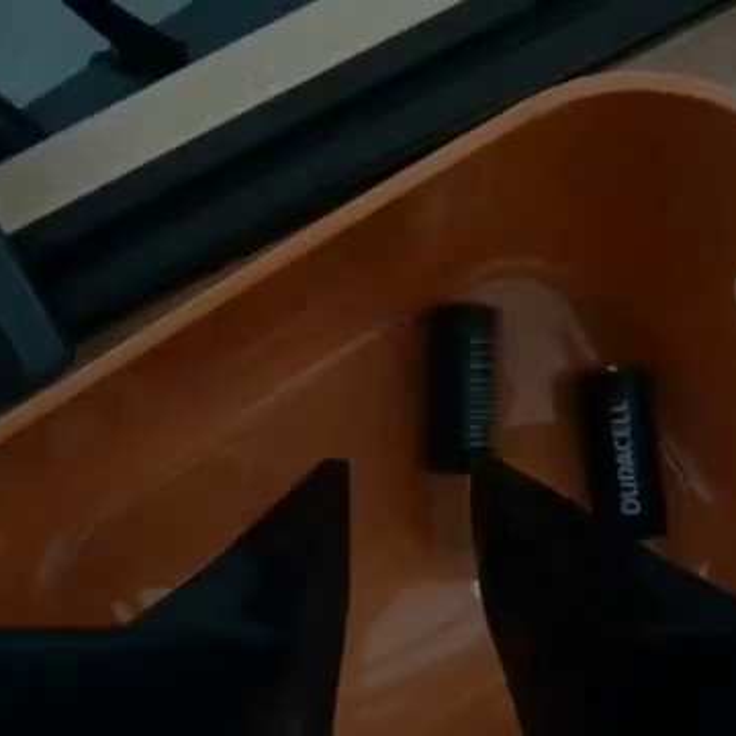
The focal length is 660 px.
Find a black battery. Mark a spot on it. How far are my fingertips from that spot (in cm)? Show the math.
Where the fingertips would meet: pixel (405, 489), depth ≈ 11.0 cm
Black battery: pixel (618, 428), depth ≈ 12.6 cm
Ahead = object depth - fingertip depth = 12.6 - 11.0 = 1.6 cm
Right of the fingertips ≈ 4.2 cm
Down from the fingertips ≈ -0.9 cm
Straight-line distance = √(ahead² + right² + down²) = √(1.6² + 4.2² + (-0.9)²) = 4.6 cm
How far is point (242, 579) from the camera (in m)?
0.065
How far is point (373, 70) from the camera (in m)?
0.120
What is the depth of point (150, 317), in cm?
12.8
